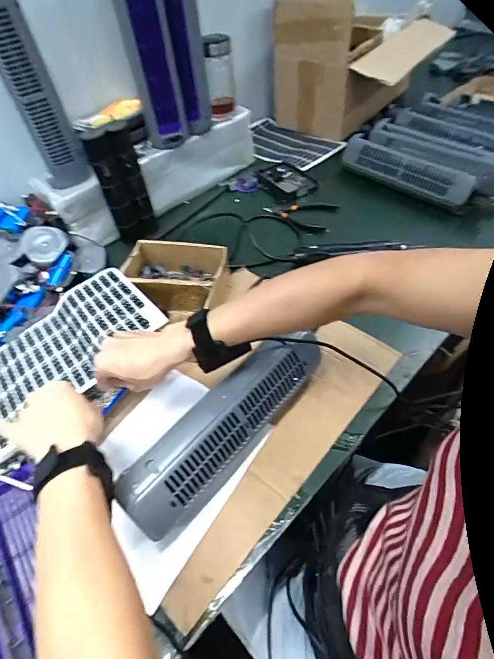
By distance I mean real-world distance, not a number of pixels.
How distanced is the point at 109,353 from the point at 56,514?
0.178 meters

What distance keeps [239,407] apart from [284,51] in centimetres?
107.5

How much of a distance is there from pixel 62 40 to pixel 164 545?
0.927 m

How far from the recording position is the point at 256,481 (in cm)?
44.5

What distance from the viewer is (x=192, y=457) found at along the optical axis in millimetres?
400

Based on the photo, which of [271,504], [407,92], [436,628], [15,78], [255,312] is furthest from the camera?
[407,92]

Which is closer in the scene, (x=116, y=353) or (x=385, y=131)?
(x=116, y=353)

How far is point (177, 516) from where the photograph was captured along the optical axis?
0.390 meters

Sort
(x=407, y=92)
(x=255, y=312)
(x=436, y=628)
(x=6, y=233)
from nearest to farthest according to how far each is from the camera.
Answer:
(x=436, y=628)
(x=255, y=312)
(x=6, y=233)
(x=407, y=92)

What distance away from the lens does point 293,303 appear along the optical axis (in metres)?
0.374

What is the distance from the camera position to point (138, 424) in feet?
1.663

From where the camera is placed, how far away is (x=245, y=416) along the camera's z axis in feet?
1.444

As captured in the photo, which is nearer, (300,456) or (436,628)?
(436,628)

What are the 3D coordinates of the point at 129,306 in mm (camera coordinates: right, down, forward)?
(-175, -34, 552)

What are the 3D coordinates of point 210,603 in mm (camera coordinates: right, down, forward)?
(-36, 272, 369)

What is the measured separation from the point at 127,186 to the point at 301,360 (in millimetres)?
501

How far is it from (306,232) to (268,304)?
1.401 ft

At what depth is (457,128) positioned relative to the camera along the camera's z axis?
881 mm

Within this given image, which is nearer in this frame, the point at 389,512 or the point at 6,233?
the point at 389,512

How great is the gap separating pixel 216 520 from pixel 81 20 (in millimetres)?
874

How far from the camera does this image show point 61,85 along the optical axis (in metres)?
0.848

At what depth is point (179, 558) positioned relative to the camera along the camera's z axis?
40.3 centimetres

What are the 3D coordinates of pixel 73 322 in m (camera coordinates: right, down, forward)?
(-0.261, -0.010, 0.560)
